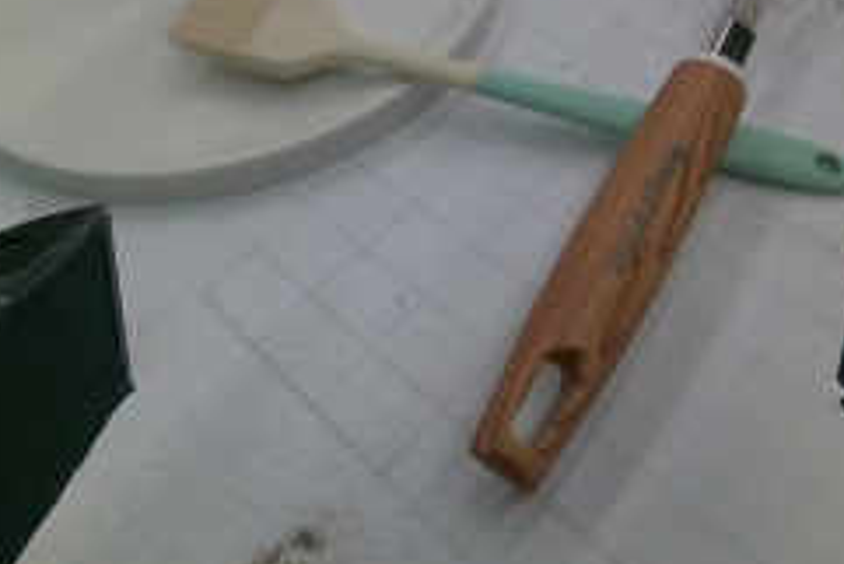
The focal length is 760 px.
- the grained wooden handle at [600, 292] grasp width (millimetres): 23
